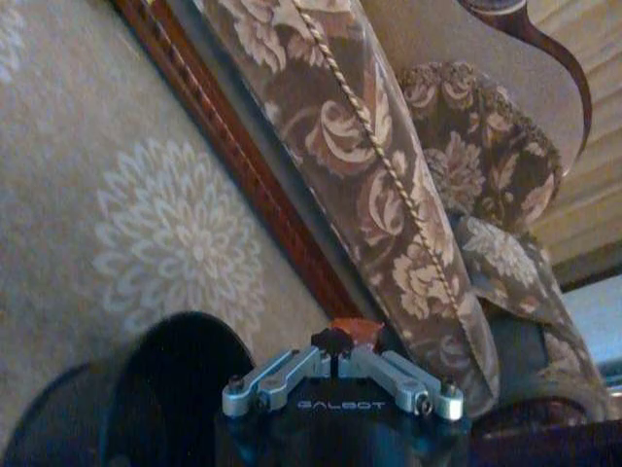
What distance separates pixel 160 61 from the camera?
0.691 meters

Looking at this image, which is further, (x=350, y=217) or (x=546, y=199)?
(x=546, y=199)

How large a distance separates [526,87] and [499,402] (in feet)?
3.442

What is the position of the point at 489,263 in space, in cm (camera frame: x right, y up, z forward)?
(64.0, -6.9, 115.9)

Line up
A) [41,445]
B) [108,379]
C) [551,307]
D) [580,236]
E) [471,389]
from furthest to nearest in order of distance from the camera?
[580,236] → [551,307] → [471,389] → [41,445] → [108,379]

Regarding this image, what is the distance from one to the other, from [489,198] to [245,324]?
3.702 feet

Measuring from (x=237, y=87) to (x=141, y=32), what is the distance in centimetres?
21.2

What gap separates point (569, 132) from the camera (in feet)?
5.030

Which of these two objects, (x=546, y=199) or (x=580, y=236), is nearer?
(x=546, y=199)

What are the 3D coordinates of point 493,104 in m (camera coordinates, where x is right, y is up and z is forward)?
(0.707, 0.398, 1.251)

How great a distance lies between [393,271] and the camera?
0.780 meters

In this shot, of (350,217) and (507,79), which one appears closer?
(350,217)

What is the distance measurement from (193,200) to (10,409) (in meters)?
0.442

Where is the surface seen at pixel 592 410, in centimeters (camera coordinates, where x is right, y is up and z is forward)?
(90.8, -42.3, 103.1)

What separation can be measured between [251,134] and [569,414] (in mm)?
1219

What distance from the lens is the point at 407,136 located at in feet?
2.395

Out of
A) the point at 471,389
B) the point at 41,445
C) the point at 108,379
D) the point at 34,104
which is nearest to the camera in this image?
the point at 108,379

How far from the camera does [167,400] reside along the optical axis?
1.714ft

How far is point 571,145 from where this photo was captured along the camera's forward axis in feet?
5.162

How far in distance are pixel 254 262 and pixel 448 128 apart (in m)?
0.849

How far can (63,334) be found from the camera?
1.600ft

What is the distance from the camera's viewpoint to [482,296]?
1.119 m

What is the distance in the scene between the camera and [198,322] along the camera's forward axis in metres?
0.405
